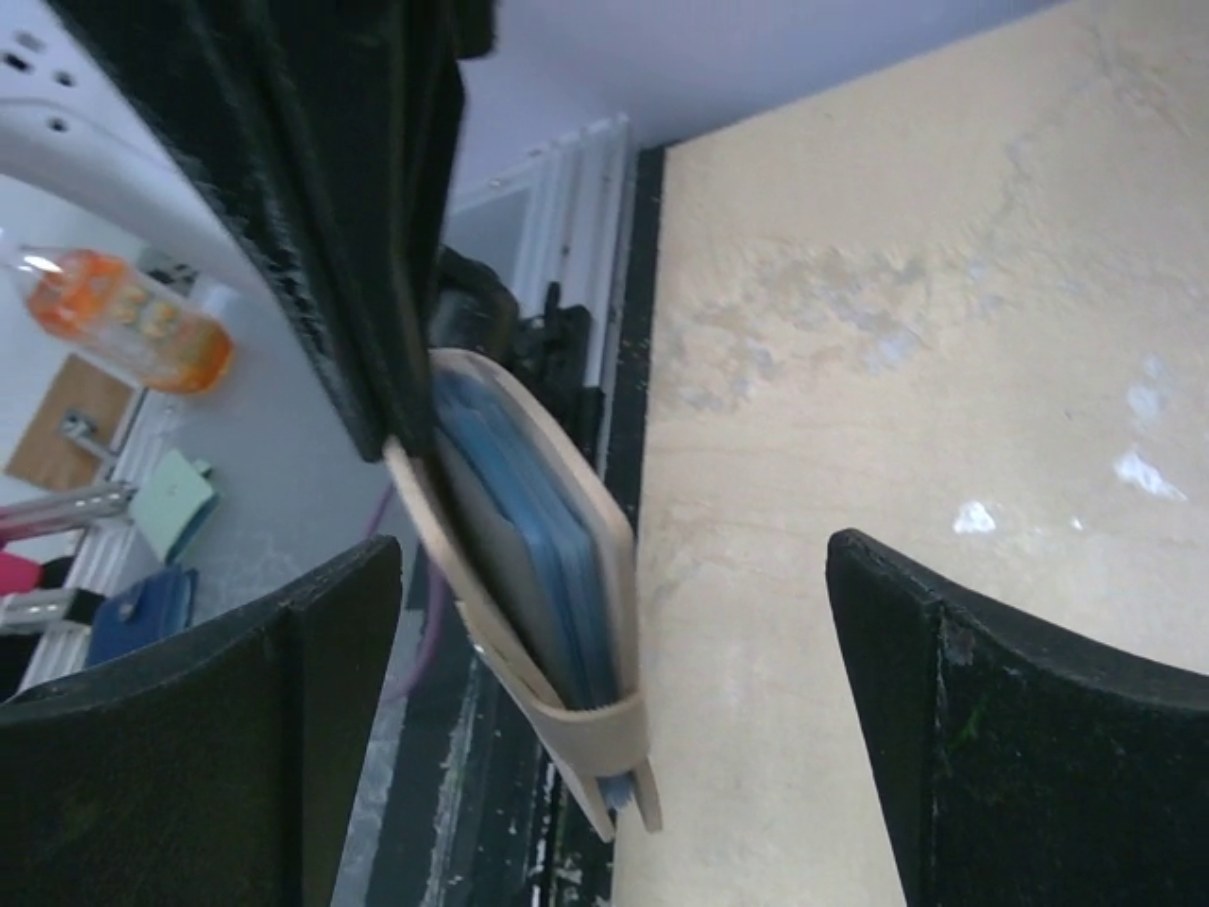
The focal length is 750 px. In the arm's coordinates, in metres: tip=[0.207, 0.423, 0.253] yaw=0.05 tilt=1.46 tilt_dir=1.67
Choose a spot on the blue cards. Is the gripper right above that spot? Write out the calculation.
Blue cards: at (560, 520)
Going straight down, the gripper lands at: (611, 542)
Offset right in the picture ≈ 0.002 m
Offset up in the picture ≈ -0.005 m (measured parallel to the ground, though from here the point appears above the landing spot)
Picture right, in the arm's axes = (cos(yaw), sin(yaw)) = (cos(0.05), sin(0.05)) = (0.999, 0.050)
Picture up, in the arm's axes = (-sin(yaw), cos(yaw)) = (-0.050, 0.999)
Move = offset right × picture right + offset up × picture up = 0.002 × (0.999, 0.050) + (-0.005) × (-0.050, 0.999) = (0.002, -0.005) m
Goal = tip + move = (0.207, 0.423) + (0.002, -0.005) = (0.209, 0.418) m
Distance to move = √(0.002² + (-0.005)²) = 0.005 m
Lined up (within 0.02 m)? 0.005 < 0.02, so yes
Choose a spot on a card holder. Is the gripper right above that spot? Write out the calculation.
Card holder: at (567, 734)
Going straight down, the gripper lands at: (611, 542)
Offset right in the picture ≈ -0.014 m
Offset up in the picture ≈ -0.034 m
Picture right, in the arm's axes = (cos(yaw), sin(yaw)) = (cos(0.05), sin(0.05)) = (0.999, 0.050)
Picture up, in the arm's axes = (-sin(yaw), cos(yaw)) = (-0.050, 0.999)
Move = offset right × picture right + offset up × picture up = -0.014 × (0.999, 0.050) + (-0.034) × (-0.050, 0.999) = (-0.012, -0.035) m
Goal = tip + move = (0.207, 0.423) + (-0.012, -0.035) = (0.195, 0.388) m
Distance to move = √((-0.012)² + (-0.035)²) = 0.037 m
Lined up (within 0.02 m)? 0.037 ≥ 0.02, so no
